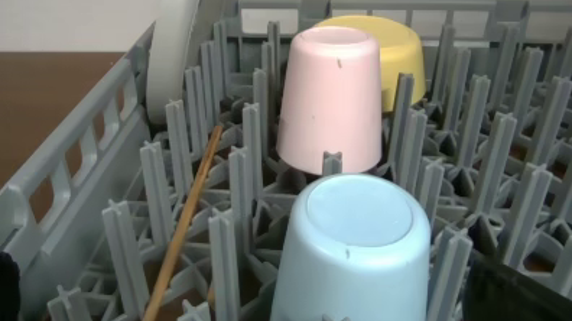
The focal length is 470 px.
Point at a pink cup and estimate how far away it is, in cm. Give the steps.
Pixel: (331, 101)
Endpoints: (282, 100), (380, 100)
Apparent size = 380 - 282 = 98 px
True size ~ 6.4 cm
Distance from the camera = focal length * true size / apparent size = 470 * 6.4 / 98 = 30.7 cm
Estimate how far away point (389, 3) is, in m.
0.474
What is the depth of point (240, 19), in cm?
50.4
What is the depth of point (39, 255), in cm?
25.3
